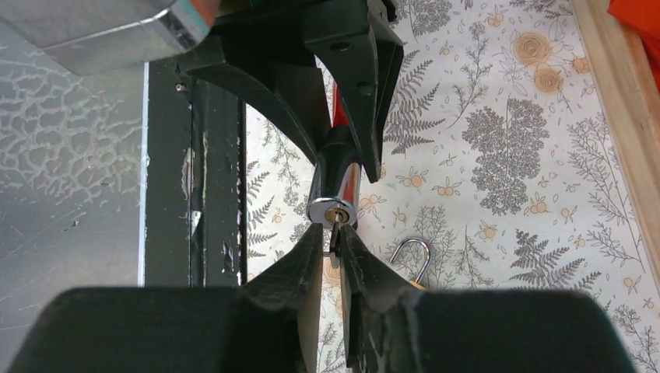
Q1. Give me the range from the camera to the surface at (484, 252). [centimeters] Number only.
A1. 35.5

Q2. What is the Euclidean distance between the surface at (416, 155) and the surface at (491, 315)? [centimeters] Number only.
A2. 35.7

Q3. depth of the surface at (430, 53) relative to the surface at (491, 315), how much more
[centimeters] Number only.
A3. 35.7

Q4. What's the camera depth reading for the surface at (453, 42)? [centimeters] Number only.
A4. 38.8

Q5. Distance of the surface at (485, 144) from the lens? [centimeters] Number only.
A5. 36.9

